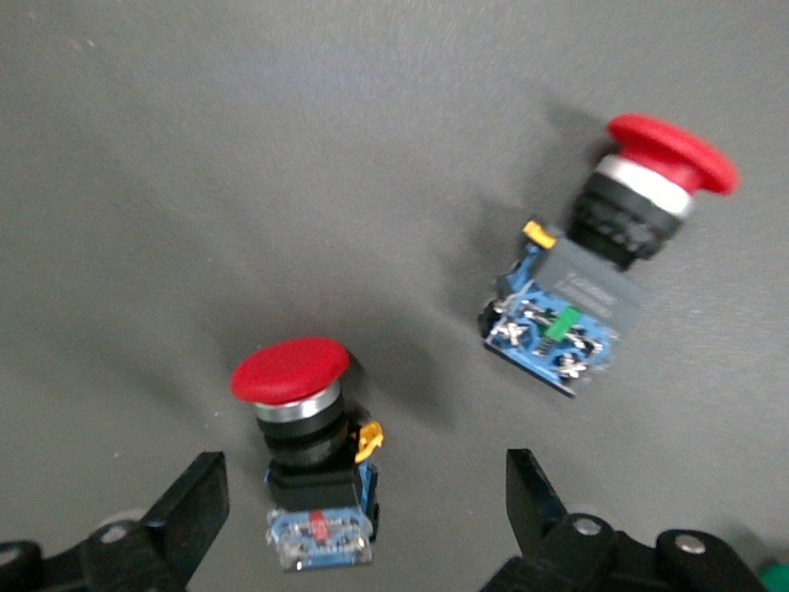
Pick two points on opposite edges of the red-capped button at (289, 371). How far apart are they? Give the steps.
Physical span ≈ 3.7 cm
Edge pixels: (231, 386), (347, 357)
Apparent span = √((347 - 231)² + (386 - 357)²) = 120 px
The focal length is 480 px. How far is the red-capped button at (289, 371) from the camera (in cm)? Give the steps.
Depth = focal length × physical span / apparent span = 480 × 3.7 / 120 = 14.8 cm
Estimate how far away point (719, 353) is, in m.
0.166
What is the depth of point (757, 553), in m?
0.184
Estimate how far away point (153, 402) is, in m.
0.183
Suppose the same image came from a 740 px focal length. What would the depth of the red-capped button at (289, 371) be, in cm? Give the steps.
Depth = focal length × physical span / apparent span = 740 × 3.7 / 120 = 22.8 cm
